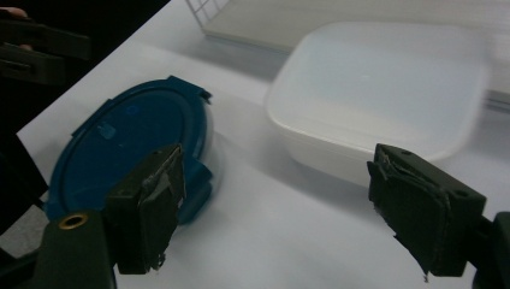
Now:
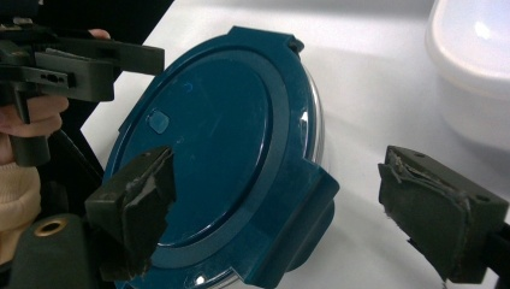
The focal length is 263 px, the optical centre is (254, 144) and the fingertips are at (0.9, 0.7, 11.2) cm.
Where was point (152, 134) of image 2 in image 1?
[100, 139]
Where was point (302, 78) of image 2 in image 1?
[204, 115]
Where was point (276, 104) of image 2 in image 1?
[186, 128]
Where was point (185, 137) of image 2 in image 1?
[127, 143]
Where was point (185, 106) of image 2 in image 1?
[128, 123]
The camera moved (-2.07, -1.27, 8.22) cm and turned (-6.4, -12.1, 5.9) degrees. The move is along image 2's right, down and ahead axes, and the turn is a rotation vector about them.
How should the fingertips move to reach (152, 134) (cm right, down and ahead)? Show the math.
Same point in image 1: (100, 139)
Lens distortion: small, but the parallax is too slight for a reliable depth
Depth ≈ 16.2 cm
Right of the camera = (x - centre x) × depth / focal length = (152 - 254) × 16.2 / 263 = -6.3 cm
Down from the camera = (y - centre y) × depth / focal length = (134 - 144) × 16.2 / 263 = -0.6 cm
From the fingertips = (right, down, depth) - fingertips = (-6.3, -0.6, 16.2) - (0.9, 0.7, 11.2) = (-7.2, -1.3, 5.0) cm
If I closed now, would that point be between the fingertips? no
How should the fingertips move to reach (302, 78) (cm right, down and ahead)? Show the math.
Same point in image 1: (204, 115)
Lens distortion: small
With the camera's turn undone = (204, 115) rotated by (6.4, 12.1, -5.9) degrees = (255, 88)
Shift in x = 255 - 302 = -47 px
Pixels from centre = 255 - 254 = 1 px
Depth = (focal length × move right - pixels from centre × move ahead) / shift = (263 × (-2.07) - 1 × 8.22) / (-47) = (-544.41 - 8.22) / (-47) = -552.63 / (-47) = 11.8 cm
Right of the camera = (x - centre x) × depth / focal length = (302 - 254) × 11.8 / 263 = 2.2 cm
Down from the camera = (y - centre y) × depth / focal length = (78 - 144) × 11.8 / 263 = -3.0 cm
From the fingertips = (right, down, depth) - fingertips = (2.2, -3.0, 11.8) - (0.9, 0.7, 11.2) = (1.3, -3.7, 0.6) cm
If I closed now, would that point be between the fingertips? no
